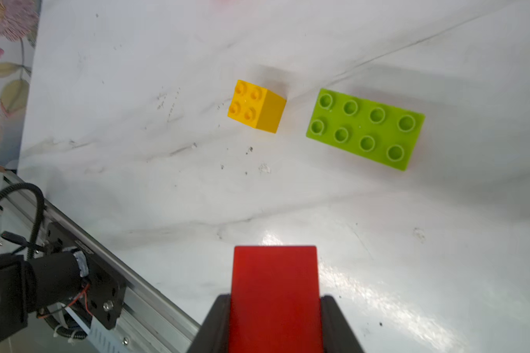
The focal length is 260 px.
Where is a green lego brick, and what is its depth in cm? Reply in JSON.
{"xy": [375, 130], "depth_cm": 15.4}
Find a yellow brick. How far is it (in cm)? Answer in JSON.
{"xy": [256, 109], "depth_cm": 20.8}
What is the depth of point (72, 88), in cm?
41.2
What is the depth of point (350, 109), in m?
0.16
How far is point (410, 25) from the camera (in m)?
0.20
